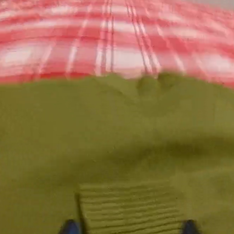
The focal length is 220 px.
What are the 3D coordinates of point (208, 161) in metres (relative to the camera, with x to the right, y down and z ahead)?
(0.073, 0.034, 0.160)

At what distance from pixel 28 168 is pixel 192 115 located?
0.494 feet

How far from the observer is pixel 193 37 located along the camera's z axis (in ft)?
1.431

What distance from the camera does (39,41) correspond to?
0.332m

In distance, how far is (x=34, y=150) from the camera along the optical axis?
155 mm

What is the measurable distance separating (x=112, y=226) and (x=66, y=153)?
64 millimetres

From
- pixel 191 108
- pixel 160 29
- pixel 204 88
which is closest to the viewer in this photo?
pixel 191 108

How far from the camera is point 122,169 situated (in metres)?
0.149

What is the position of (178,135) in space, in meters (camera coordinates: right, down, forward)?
(0.050, 0.014, 0.174)

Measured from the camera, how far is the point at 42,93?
21.4cm

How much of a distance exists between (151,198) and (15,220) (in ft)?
0.292

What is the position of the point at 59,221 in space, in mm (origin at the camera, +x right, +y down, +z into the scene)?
(-36, 61, 116)

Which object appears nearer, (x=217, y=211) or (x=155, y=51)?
(x=217, y=211)

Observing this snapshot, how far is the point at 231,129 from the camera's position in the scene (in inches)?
7.36

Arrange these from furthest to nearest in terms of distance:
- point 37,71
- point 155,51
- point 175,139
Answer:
point 155,51
point 37,71
point 175,139

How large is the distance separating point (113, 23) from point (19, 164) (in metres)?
0.384

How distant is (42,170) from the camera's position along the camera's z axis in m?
0.141

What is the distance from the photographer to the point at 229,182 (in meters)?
0.145

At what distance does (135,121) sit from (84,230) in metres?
0.102

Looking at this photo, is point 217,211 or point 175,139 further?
point 175,139

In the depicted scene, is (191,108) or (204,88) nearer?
(191,108)

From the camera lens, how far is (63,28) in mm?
391

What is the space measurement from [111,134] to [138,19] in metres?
0.420
